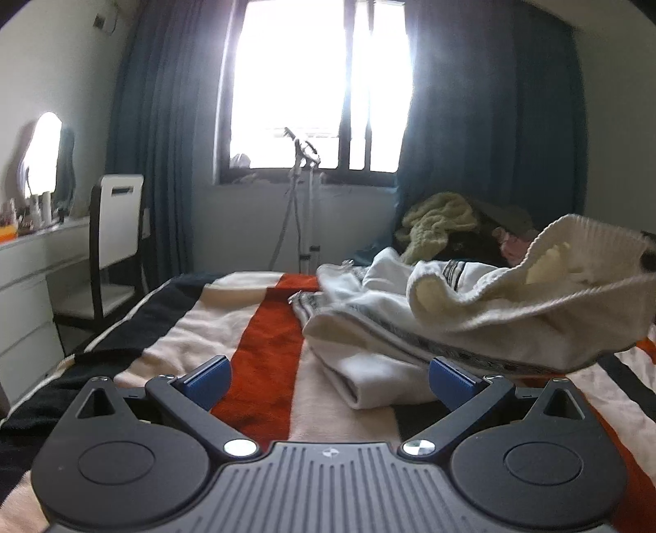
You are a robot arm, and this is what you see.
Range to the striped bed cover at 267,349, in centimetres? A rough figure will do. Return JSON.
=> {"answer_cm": 40}
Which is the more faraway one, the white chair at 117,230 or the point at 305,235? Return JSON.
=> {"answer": "point at 305,235"}
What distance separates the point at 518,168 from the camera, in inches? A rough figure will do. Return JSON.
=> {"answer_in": 58}
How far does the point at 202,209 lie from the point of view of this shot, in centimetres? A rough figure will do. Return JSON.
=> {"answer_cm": 164}
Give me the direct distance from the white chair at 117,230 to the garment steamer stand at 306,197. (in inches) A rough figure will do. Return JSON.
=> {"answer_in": 38}
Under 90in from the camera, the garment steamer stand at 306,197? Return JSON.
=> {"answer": true}
